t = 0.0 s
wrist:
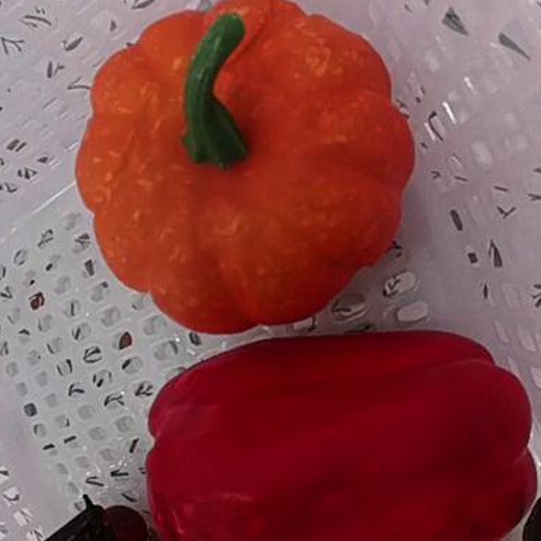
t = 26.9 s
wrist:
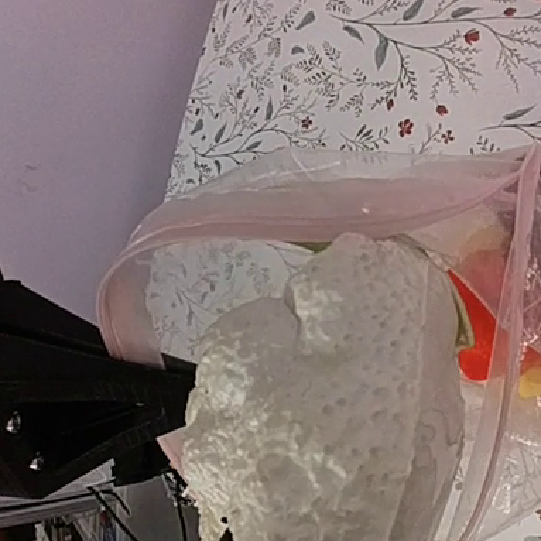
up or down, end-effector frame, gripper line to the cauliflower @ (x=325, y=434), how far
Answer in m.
0.033 m up

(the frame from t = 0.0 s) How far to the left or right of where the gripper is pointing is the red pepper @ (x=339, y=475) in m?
0.004 m to the right

